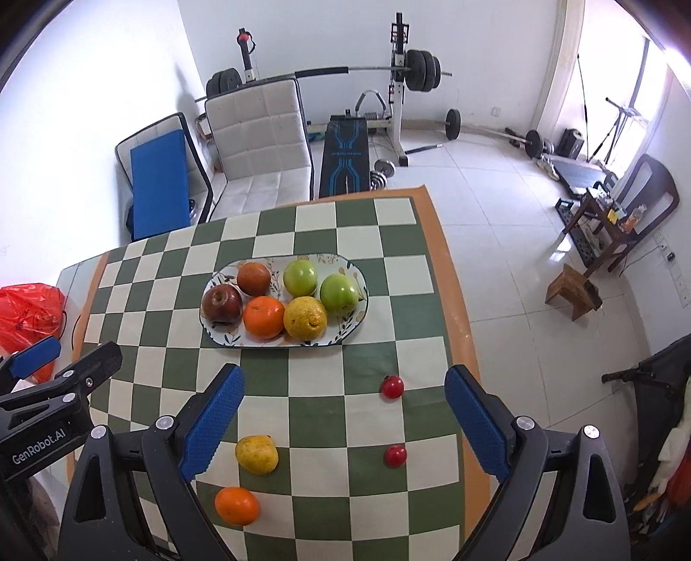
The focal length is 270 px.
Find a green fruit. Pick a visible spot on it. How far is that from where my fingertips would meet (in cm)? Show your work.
Where the fingertips would meet: pixel (345, 366), depth ≈ 12.9 cm
Green fruit: pixel (301, 273), depth ≈ 38.0 cm
Ahead = object depth - fingertip depth = 38.0 - 12.9 = 25.1 cm
Right of the fingertips ≈ -6.2 cm
Down from the fingertips ≈ -6.4 cm
Distance = sqrt(ahead^2 + right^2 + down^2) = sqrt(25.1^2 + (-6.2)^2 + (-6.4)^2) = 26.6 cm
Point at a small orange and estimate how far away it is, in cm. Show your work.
Position in the image: (262, 316)
Edge pixels: (262, 339), (264, 295)
Apparent span = sqrt((264 - 262)^2 + (339 - 295)^2) = 44 px
Physical span ≈ 6.0 cm
Distance from the camera = focal length * physical span / apparent span = 270 * 6.0 / 44 = 36.8 cm
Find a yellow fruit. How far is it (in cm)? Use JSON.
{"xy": [255, 452], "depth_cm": 26.9}
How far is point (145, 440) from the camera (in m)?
0.055
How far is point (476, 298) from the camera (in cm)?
117.8
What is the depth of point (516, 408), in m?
0.910
